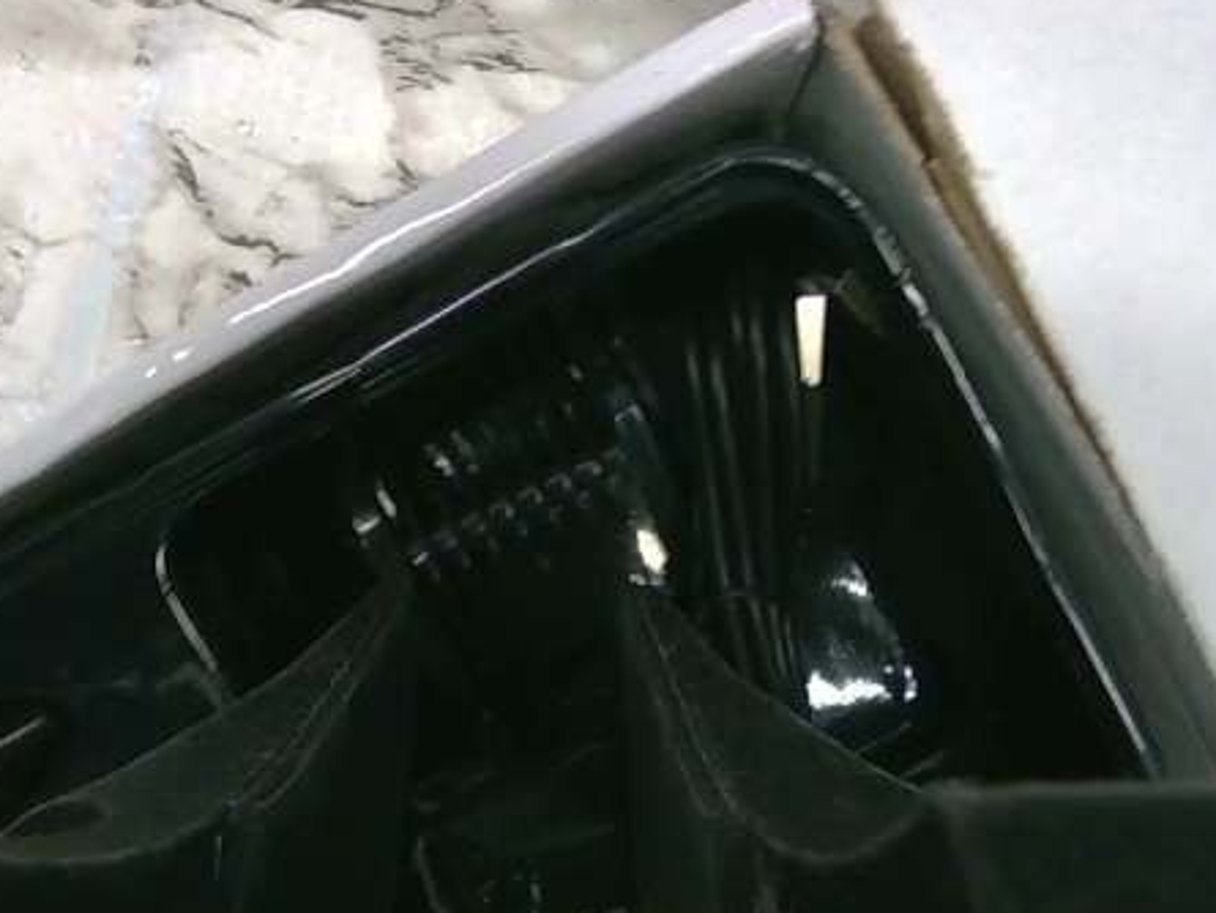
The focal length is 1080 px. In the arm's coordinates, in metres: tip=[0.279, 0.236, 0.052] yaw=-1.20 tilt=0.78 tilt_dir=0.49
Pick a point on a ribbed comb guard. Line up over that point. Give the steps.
Ribbed comb guard: pixel (509, 493)
Where the gripper would land: (515, 608)
Error right in the image: about 0.000 m
Error up in the image: about 0.016 m
Image right, in the arm's axes = (cos(yaw), sin(yaw)) = (cos(-1.20), sin(-1.20)) = (0.362, -0.932)
Image up, in the arm's axes = (-sin(yaw), cos(yaw)) = (0.932, 0.362)
Move = error right * image right + error up * image up = 0.000 * (0.362, -0.932) + 0.016 * (0.932, 0.362) = (0.015, 0.006) m
New position = tip + move = (0.279, 0.236) + (0.015, 0.006) = (0.294, 0.242) m
Distance to move = sqrt(0.015^2 + 0.006^2) = 0.016 m
Lined up before the move (within 0.02 m)? 0.016 < 0.02, so yes
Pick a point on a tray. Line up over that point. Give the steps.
Tray: pixel (356, 353)
Where the gripper would land: (515, 608)
Error right in the image: about -0.020 m
Error up in the image: about 0.036 m
Image right, in the arm's axes = (cos(yaw), sin(yaw)) = (cos(-1.20), sin(-1.20)) = (0.362, -0.932)
Image up, in the arm's axes = (-sin(yaw), cos(yaw)) = (0.932, 0.362)
Move = error right * image right + error up * image up = -0.020 * (0.362, -0.932) + 0.036 * (0.932, 0.362) = (0.026, 0.032) m
New position = tip + move = (0.279, 0.236) + (0.026, 0.032) = (0.305, 0.268) m
Distance to move = sqrt(0.026^2 + 0.032^2) = 0.041 m
Lined up before the move (within 0.02 m)? 0.041 >= 0.02, so no
